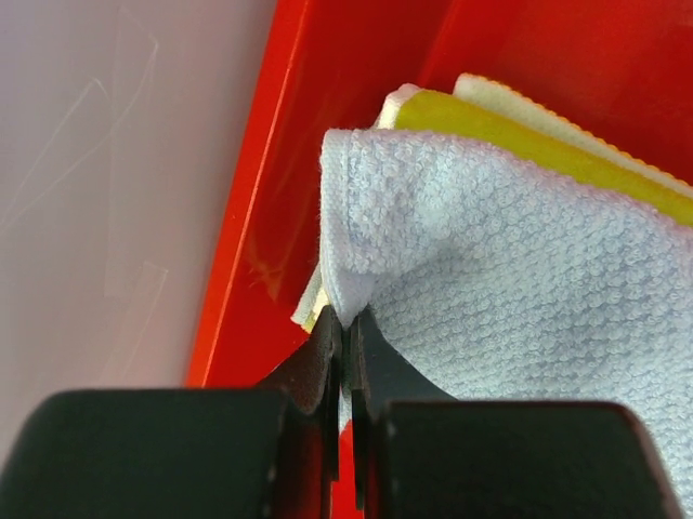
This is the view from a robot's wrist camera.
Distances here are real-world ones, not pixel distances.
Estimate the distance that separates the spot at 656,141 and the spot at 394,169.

3.8 inches.

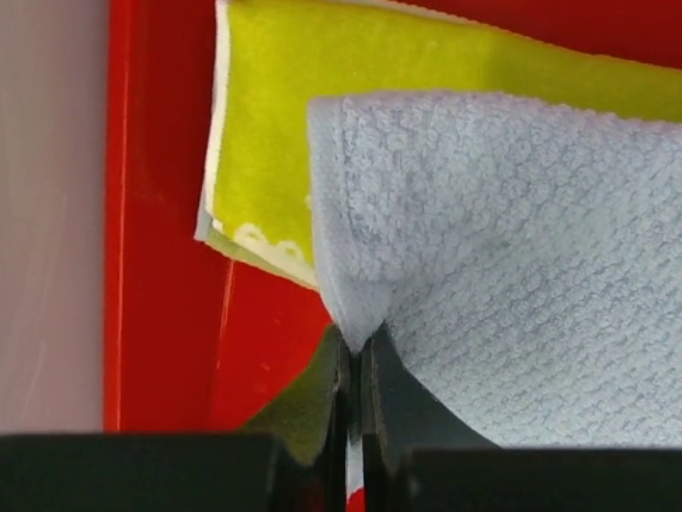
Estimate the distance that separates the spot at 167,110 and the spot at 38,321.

4.8 inches.

